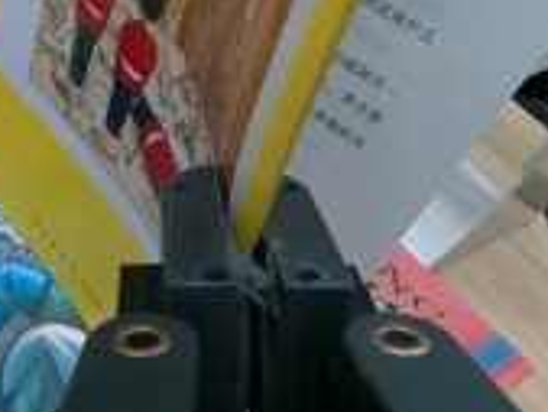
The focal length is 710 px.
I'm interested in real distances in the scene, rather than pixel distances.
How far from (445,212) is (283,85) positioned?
295mm

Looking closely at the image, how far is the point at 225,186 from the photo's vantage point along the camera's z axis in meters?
0.10

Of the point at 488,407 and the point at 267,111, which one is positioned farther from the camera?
the point at 267,111

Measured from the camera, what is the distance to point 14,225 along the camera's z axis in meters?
0.18

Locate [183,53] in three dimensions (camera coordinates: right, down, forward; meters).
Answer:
(-0.014, -0.024, 0.109)

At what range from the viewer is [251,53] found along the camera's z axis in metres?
0.09

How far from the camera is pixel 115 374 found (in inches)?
2.49

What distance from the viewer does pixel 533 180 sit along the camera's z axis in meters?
0.30

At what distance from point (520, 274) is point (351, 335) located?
1.030ft

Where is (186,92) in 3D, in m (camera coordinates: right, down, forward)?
(-0.014, -0.018, 0.111)

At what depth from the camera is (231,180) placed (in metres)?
0.10

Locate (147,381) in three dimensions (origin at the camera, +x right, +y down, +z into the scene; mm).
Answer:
(-11, 16, 63)

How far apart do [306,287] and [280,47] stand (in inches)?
1.14

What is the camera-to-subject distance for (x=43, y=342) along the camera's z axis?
0.16 m

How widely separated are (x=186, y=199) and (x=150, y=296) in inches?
0.64

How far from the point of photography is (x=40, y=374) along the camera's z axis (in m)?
0.16

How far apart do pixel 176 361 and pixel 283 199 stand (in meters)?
0.04

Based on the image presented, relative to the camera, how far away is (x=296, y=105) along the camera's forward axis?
0.278 feet
